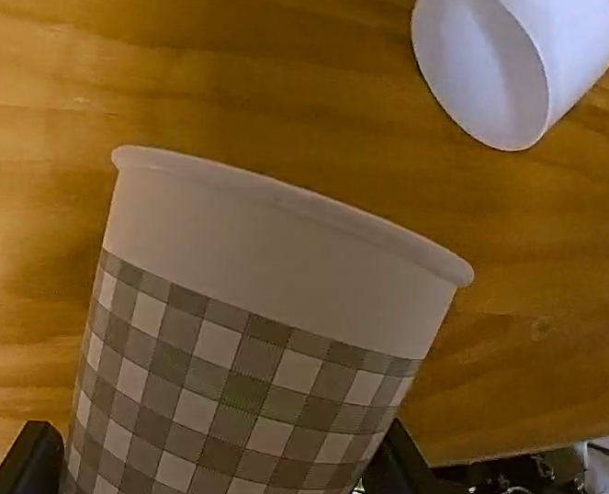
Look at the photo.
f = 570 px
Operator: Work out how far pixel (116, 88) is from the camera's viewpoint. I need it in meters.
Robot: 0.154 meters.
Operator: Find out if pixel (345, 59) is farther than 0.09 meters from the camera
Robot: Yep.
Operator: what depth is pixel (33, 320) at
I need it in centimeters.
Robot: 14.0 centimeters.
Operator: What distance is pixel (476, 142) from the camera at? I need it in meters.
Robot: 0.215 meters.
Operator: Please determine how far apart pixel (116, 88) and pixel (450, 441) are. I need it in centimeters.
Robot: 17.0 centimeters.
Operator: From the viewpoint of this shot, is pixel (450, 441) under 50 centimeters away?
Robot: Yep.
